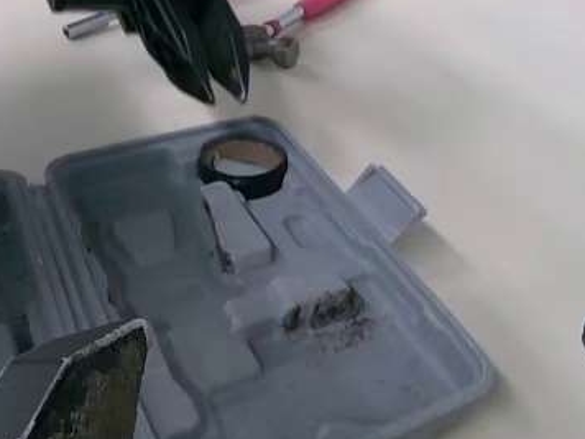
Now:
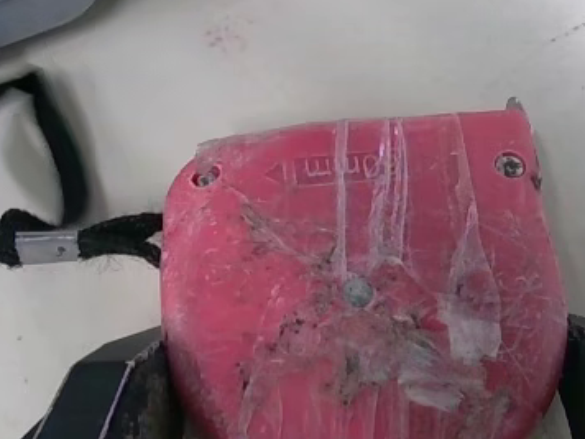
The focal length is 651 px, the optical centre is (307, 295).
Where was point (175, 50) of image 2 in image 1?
out of view
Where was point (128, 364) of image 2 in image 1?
on the gripper
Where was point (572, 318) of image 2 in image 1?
out of view
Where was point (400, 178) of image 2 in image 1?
out of view
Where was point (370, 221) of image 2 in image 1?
out of view
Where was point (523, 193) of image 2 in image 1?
out of view
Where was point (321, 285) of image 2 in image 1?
out of view
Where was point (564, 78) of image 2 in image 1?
out of view
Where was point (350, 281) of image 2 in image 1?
out of view
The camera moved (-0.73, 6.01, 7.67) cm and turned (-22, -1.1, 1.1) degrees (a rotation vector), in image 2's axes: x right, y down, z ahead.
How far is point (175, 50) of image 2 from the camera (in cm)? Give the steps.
In image 1: out of view, so can't triangulate
Depth ≈ 13.3 cm
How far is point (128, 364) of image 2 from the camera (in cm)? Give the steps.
In image 1: it moves with the camera, so can't triangulate
Depth ≈ 7.8 cm
